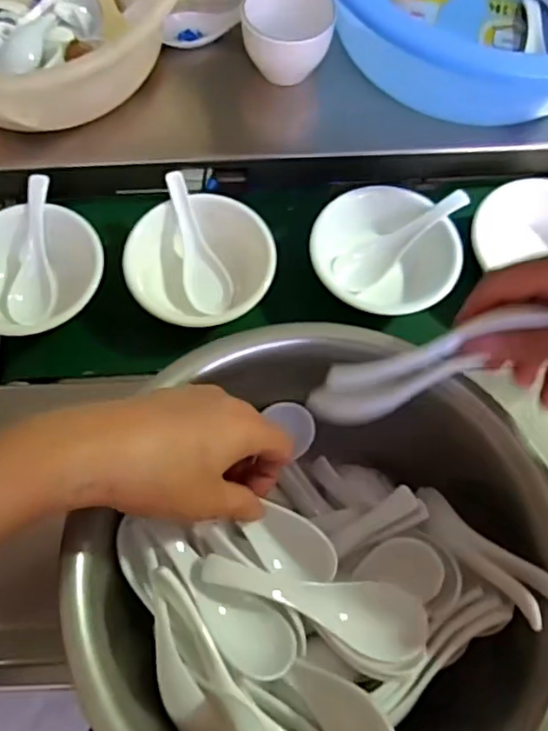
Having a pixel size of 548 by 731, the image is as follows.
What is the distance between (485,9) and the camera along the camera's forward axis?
1.869ft

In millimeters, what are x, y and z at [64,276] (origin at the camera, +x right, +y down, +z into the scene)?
(-168, -71, 486)

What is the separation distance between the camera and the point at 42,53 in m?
0.49

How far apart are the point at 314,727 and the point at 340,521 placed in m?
0.11

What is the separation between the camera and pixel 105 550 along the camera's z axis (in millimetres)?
323

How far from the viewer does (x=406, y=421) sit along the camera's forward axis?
16.12 inches

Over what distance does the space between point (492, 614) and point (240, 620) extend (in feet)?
0.43

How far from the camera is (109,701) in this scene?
0.28 meters

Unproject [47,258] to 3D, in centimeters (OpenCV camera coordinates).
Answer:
(-18.1, -8.5, 48.5)

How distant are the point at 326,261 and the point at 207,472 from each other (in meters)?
0.27

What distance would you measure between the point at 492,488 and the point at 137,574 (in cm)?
21.5

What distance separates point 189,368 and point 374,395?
10.4cm

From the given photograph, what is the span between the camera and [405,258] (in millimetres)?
510

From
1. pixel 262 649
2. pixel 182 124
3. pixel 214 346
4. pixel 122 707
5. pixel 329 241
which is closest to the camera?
pixel 122 707

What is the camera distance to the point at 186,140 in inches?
22.58

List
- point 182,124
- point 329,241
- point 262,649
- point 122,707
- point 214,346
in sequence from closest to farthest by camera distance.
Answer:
1. point 122,707
2. point 262,649
3. point 214,346
4. point 329,241
5. point 182,124

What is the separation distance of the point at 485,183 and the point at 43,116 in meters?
0.36

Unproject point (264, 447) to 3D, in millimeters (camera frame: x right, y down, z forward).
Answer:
(-5, 40, 308)

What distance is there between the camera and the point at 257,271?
489 millimetres

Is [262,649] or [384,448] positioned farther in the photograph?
[384,448]

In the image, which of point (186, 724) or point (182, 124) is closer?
point (186, 724)

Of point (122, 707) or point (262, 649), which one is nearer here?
point (122, 707)

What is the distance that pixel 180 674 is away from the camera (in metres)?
0.30
